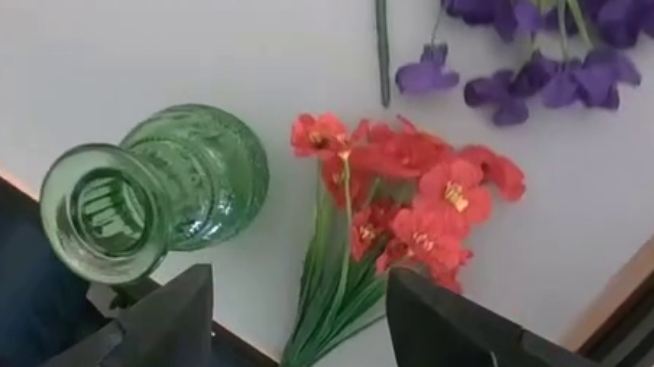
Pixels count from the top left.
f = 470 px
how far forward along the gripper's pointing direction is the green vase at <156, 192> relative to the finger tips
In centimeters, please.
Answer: 5.3
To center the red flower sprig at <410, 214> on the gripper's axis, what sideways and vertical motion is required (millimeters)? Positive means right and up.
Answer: (59, -26)
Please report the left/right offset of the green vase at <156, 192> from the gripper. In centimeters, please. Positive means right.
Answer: -4.5
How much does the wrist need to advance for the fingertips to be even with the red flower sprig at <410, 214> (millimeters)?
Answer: 105
